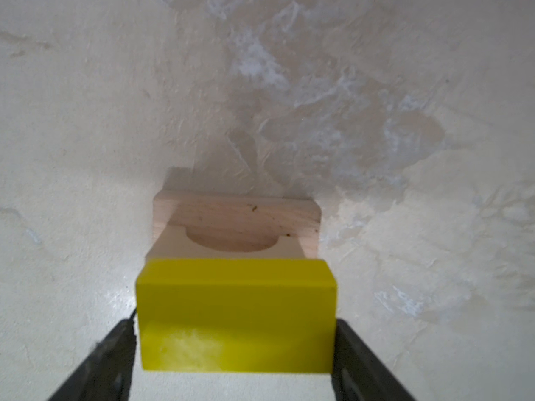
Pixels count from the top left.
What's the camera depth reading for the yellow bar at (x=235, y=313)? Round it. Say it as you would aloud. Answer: nine centimetres
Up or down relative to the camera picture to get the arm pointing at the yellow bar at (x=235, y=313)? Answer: up
